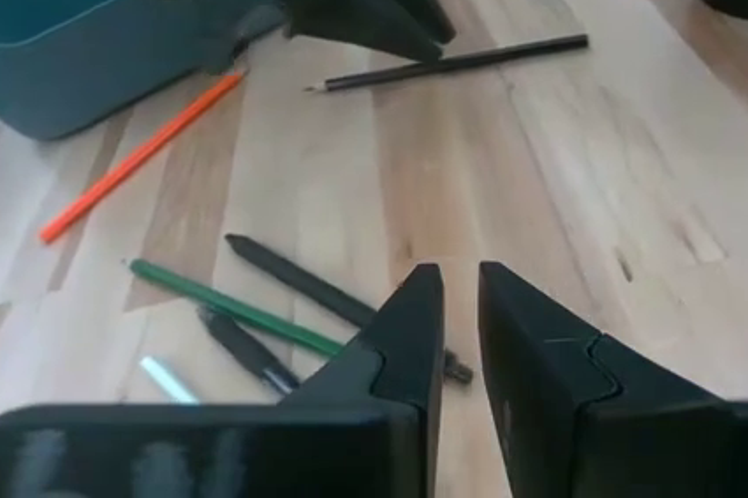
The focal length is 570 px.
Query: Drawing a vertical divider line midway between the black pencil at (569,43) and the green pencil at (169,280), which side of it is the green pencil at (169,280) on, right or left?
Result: Left
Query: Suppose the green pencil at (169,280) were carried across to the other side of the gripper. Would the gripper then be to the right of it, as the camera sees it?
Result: No
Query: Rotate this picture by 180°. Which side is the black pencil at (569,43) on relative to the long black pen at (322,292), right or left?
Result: Left
